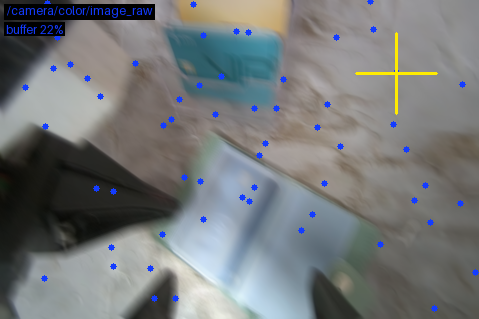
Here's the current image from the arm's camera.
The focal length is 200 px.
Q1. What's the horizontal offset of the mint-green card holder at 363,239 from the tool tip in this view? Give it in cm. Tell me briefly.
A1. Something like 9 cm to the right.

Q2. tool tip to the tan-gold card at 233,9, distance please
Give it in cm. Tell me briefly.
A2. I'd put it at 17 cm.

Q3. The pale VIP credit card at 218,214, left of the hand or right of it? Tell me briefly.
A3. Left, I think.

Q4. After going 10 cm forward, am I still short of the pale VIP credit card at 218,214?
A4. no

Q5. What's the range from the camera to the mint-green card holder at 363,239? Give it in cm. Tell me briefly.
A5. 15 cm, roughly.

